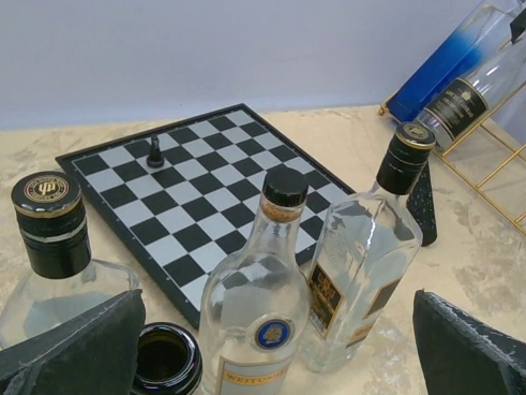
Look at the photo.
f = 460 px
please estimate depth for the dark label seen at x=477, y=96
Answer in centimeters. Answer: 74.4
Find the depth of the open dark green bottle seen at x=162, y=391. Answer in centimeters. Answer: 14.9
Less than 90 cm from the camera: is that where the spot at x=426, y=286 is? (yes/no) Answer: Yes.
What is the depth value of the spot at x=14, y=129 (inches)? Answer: 27.2
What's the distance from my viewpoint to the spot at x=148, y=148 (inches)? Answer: 26.4
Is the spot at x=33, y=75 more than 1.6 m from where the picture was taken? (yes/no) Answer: No.
